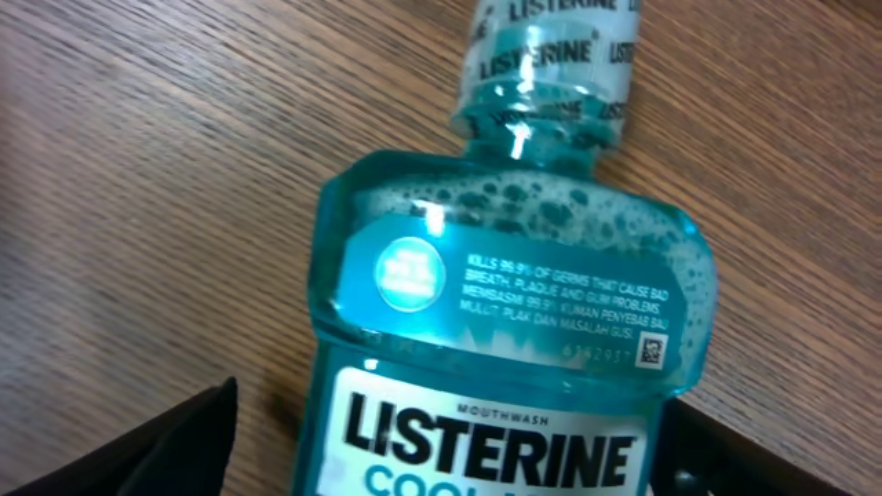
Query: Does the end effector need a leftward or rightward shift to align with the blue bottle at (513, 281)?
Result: Right, no doubt.
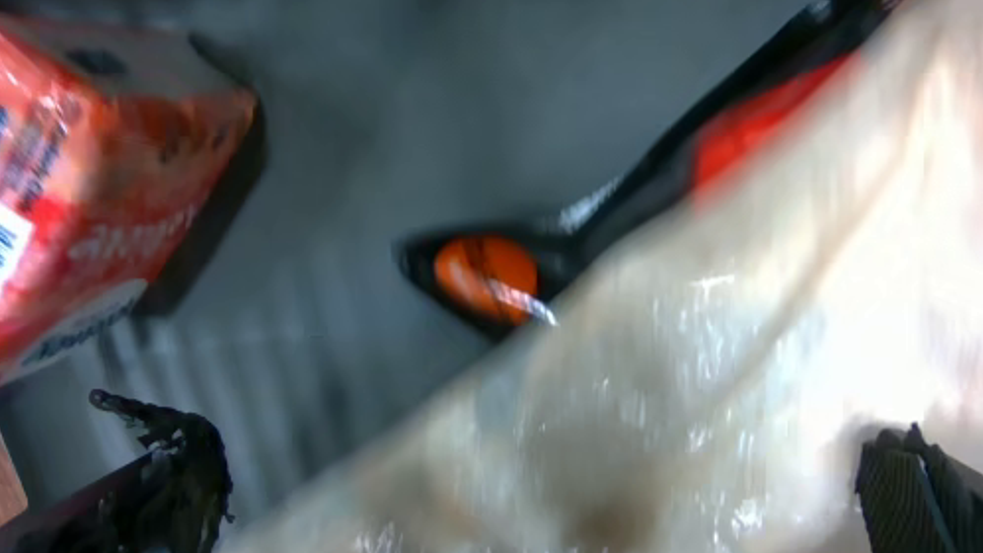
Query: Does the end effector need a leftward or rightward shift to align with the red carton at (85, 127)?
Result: Left, no doubt.
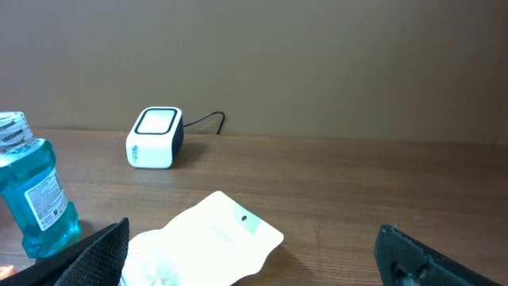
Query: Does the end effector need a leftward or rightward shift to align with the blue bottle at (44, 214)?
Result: Left, no doubt.
